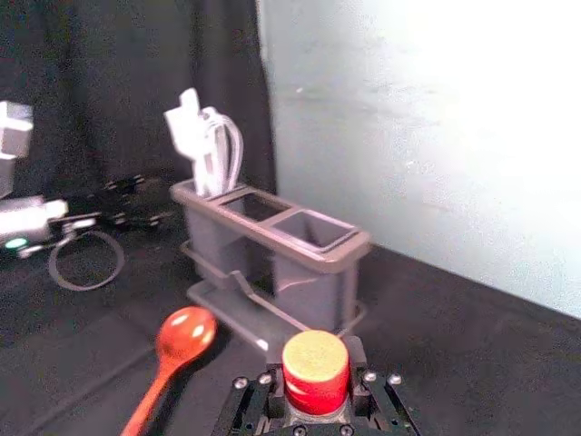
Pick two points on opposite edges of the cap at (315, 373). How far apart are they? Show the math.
Actual size ≈ 3.0 cm
Opposite edges: (315, 330), (315, 415)
Size in the image = 415 - 330 = 85 px
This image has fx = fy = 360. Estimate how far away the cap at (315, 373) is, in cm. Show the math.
Depth = focal length · actual size / size in the image = 360 · 3.0 / 85 = 12.7 cm
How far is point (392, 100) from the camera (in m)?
0.813
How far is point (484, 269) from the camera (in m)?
0.820
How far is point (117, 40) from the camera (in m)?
0.818
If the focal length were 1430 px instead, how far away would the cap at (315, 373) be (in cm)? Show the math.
Depth = focal length · actual size / size in the image = 1430 · 3.0 / 85 = 50.5 cm
